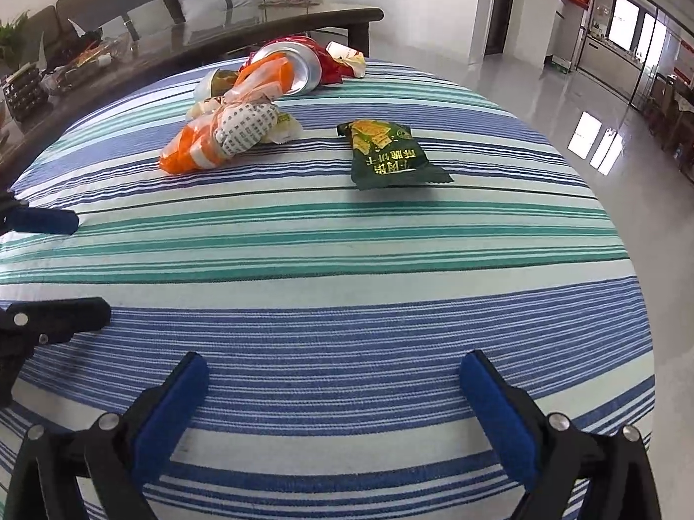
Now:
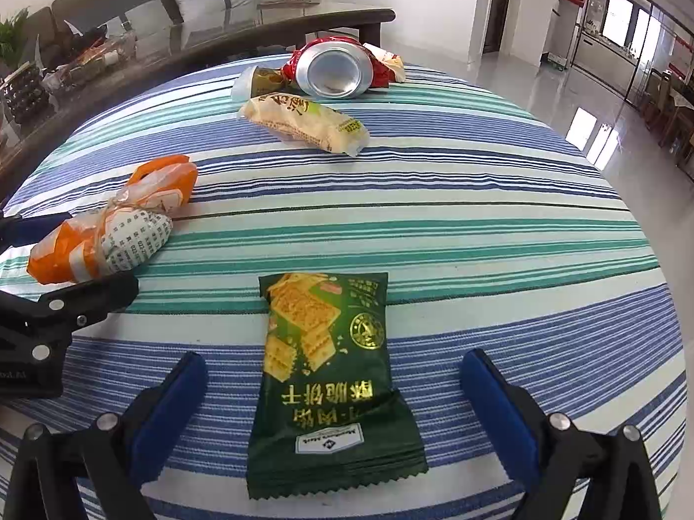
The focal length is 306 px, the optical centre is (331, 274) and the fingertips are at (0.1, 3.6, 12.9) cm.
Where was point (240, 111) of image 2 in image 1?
[188, 113]
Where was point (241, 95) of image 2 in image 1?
[202, 96]
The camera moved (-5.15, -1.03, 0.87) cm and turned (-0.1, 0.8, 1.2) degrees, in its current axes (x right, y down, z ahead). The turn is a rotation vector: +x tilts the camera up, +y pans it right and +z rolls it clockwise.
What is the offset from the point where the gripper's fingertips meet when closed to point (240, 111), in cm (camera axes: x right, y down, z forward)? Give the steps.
Same point in image 1: (188, 113)
Lens distortion: too large to triangulate
Estimated depth ≈ 19.0 cm
Right of the camera ≈ -6.5 cm
Down from the camera ≈ -11.6 cm
From the fingertips = (right, down, depth) − fingertips = (-6.5, -11.6, 19.0) − (0.1, 3.6, 12.9) = (-6.6, -15.2, 6.1) cm
Would the fingertips close on that exact spot? no
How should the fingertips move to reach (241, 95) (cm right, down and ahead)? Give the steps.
Same point in image 1: (202, 96)
Lens distortion: too large to triangulate
Estimated depth ≈ 23.4 cm
Right of the camera ≈ -8.2 cm
Down from the camera ≈ -16.2 cm
From the fingertips = (right, down, depth) − fingertips = (-8.2, -16.2, 23.4) − (0.1, 3.6, 12.9) = (-8.3, -19.8, 10.5) cm
Would the fingertips close on that exact spot? no
